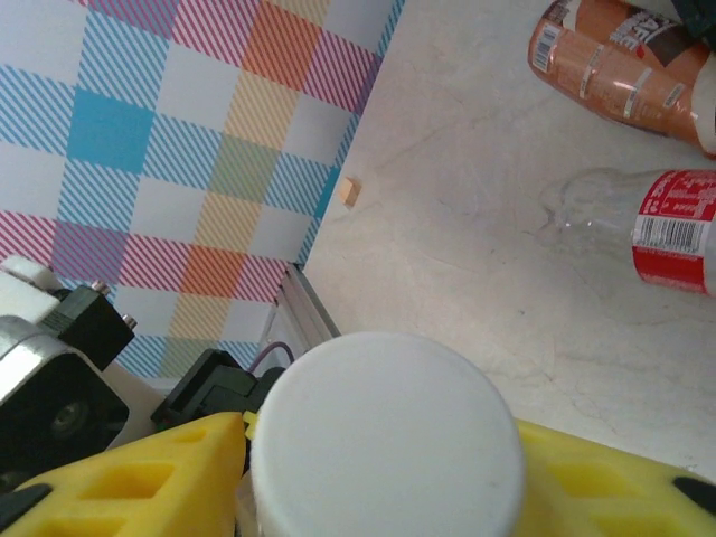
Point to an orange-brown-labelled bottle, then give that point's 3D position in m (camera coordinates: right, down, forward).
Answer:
[610, 66], at (0.147, -0.116, 0.248)

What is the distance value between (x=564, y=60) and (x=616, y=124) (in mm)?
61

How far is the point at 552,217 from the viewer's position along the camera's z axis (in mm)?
329

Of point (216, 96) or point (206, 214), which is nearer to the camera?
point (216, 96)

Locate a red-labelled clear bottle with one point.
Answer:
(671,229)

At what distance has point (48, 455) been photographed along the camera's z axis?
110mm

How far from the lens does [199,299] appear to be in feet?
2.332

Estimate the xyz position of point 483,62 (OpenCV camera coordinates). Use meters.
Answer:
(0.125, -0.199, 0.417)

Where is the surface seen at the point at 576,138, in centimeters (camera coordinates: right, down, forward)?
(16.4, -9.7, 32.0)

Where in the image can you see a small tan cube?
(350, 190)

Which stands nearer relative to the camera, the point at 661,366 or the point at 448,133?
the point at 661,366

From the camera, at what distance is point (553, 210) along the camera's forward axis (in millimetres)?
329

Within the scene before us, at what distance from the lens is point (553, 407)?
0.303m

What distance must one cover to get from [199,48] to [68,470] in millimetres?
583

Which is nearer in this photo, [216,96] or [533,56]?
[533,56]

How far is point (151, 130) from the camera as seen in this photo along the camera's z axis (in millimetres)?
564

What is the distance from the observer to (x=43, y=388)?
10.3 centimetres

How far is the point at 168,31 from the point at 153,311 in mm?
399

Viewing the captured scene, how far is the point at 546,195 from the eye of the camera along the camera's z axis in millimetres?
336

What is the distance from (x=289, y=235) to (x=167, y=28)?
0.327m
